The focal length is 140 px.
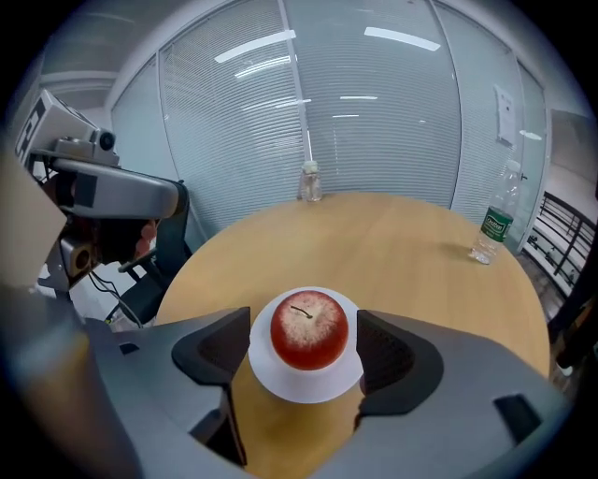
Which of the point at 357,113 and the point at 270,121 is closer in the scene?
the point at 357,113

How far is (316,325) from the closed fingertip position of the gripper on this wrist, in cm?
3.0

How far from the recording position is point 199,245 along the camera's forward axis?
3.653 ft

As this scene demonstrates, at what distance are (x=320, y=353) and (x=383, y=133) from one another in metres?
0.966

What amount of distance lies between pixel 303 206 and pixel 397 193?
0.646 m

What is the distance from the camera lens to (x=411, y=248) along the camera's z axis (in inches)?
10.73

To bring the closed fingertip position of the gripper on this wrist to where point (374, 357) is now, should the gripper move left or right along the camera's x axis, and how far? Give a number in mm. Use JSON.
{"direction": "right", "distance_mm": 49}

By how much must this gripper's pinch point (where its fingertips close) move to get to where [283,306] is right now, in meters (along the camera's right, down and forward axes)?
(-0.009, 0.013, 0.023)

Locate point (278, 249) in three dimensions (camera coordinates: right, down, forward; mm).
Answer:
(-54, 26, 350)

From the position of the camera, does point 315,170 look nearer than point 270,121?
Yes

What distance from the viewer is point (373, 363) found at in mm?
60

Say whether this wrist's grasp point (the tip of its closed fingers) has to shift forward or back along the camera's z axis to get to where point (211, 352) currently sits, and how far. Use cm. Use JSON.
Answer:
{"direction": "back", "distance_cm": 5.9}

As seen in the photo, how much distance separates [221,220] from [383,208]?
110.2 centimetres

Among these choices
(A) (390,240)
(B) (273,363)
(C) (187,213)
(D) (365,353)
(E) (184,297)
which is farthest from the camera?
(C) (187,213)

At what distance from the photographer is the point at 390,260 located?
0.841 feet

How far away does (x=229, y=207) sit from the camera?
3.206 ft

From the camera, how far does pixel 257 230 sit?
1.527 ft

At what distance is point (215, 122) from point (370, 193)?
103.4 centimetres

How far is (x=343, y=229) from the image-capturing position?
15.28 inches

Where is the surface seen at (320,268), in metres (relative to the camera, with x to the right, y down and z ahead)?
(0.040, 0.059, 0.271)

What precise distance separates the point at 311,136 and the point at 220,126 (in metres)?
0.582

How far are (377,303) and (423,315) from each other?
0.071 metres

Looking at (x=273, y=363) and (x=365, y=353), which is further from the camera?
(x=273, y=363)

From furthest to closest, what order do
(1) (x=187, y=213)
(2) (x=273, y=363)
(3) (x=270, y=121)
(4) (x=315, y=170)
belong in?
(1) (x=187, y=213) > (3) (x=270, y=121) > (4) (x=315, y=170) > (2) (x=273, y=363)

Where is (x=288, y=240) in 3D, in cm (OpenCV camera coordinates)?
(-3.2, 0.5, 37.9)

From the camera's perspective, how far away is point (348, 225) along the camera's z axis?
404mm

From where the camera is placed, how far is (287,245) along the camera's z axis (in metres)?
0.361
